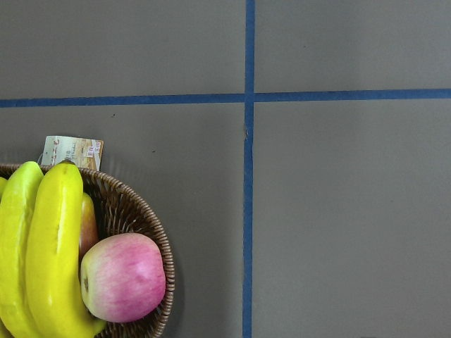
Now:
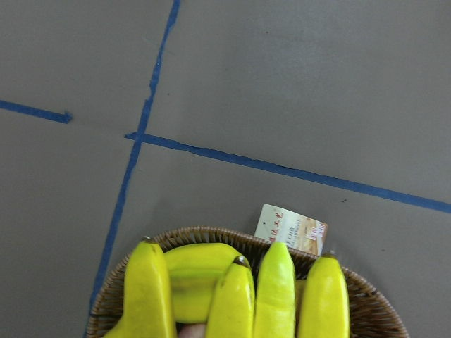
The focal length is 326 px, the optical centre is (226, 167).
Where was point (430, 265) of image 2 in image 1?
[197, 154]
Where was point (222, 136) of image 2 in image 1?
[0, 85]
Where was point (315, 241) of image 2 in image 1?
[92, 157]
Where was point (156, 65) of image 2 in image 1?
out of view
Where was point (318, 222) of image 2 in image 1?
[94, 141]
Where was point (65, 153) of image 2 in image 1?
out of view
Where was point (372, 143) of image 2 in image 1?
[127, 56]
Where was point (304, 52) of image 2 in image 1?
out of view
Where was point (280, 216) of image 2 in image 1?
[57, 143]
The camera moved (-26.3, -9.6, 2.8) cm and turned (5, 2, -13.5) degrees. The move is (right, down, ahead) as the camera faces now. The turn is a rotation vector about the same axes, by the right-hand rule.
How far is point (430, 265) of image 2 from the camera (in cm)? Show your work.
In image 1: (197, 154)
Lens distortion: small
With the camera's turn undone = (197, 154) rotated by (-5, -2, 13.5) degrees = (186, 174)
Disparity in x = 186 - 430 = -244 px
Pixels from centre = 186 - 226 = -40 px
Depth = (focal length * move right - pixels from centre * move ahead) / disparity = (326 * (-26.3) - (-40) * 2.8) / (-244) = (-8573.8 - (-112)) / (-244) = -8461.8 / (-244) = 34.7 cm
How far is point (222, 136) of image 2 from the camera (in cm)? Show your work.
In image 1: (0, 85)
Lens distortion: small
With the camera's turn undone = (0, 85) rotated by (-5, -2, 13.5) degrees = (11, 62)
Disparity in x = 11 - 222 = -211 px
Pixels from centre = 11 - 226 = -215 px
Depth = (focal length * move right - pixels from centre * move ahead) / disparity = (326 * (-26.3) - (-215) * 2.8) / (-211) = (-8573.8 - (-602)) / (-211) = -7971.8 / (-211) = 37.8 cm
